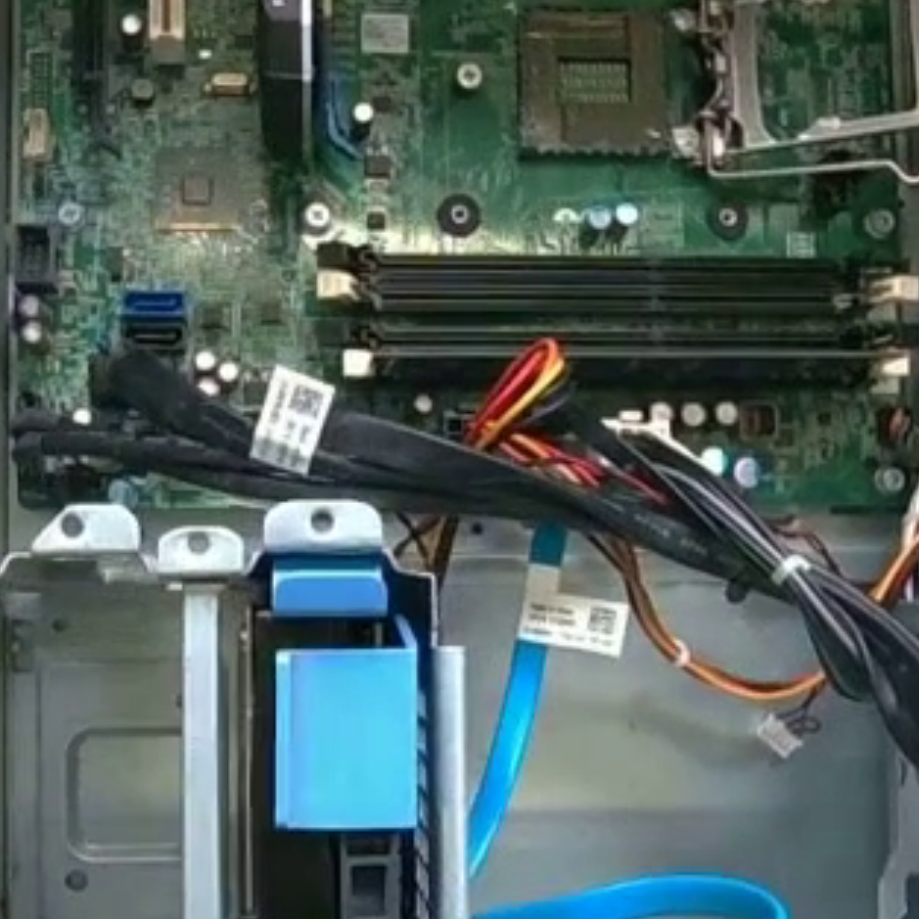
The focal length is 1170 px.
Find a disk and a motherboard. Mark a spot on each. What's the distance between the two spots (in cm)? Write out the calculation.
Disk: pixel (350, 729), depth ≈ 17.0 cm
Motherboard: pixel (582, 113), depth ≈ 32.0 cm
Gap in the image plane ≈ 15.9 cm
Depth gap = 32.0 − 17.0 = 15.0 cm
Distance = √(gap in the image plane² + depth gap²) = √(15.9² + 15.0²) = 21.9 cm
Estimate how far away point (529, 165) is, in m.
0.320
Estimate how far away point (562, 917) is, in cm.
22.5
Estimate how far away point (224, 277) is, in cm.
31.4
